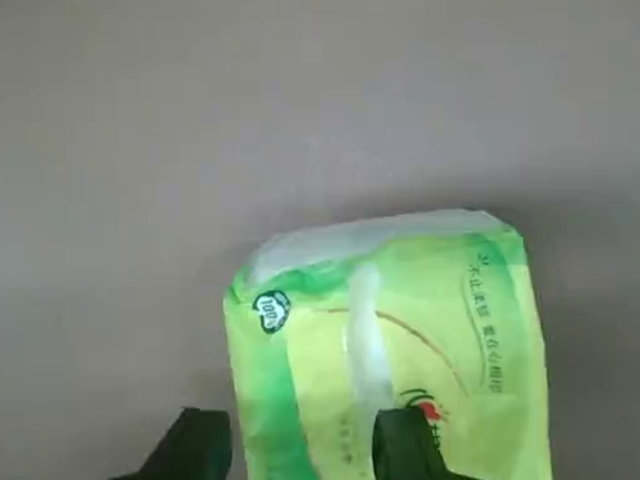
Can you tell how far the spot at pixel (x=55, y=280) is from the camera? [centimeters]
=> 24.1 centimeters
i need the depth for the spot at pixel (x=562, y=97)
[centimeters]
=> 19.1 centimeters
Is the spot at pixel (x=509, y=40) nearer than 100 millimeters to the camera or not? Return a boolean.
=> false
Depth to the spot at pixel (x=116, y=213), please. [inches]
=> 9.1 inches
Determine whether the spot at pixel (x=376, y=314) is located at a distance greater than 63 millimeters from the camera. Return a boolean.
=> true
